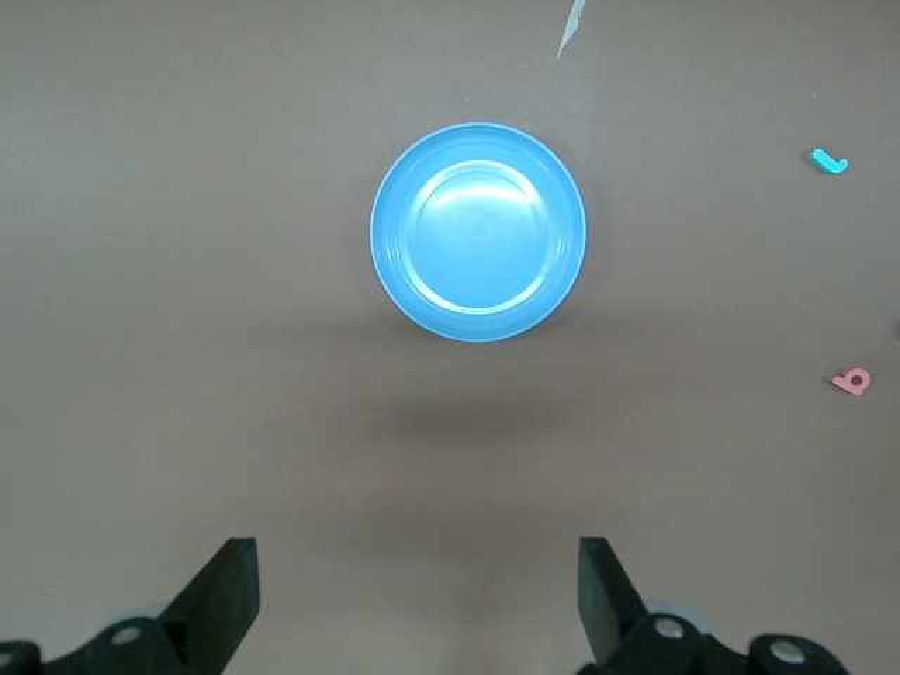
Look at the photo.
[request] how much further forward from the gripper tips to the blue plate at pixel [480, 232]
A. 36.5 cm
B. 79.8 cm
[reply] A. 36.5 cm
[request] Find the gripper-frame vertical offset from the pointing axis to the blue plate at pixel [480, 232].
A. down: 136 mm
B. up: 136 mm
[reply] B. up: 136 mm
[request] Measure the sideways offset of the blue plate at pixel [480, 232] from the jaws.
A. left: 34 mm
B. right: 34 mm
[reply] B. right: 34 mm
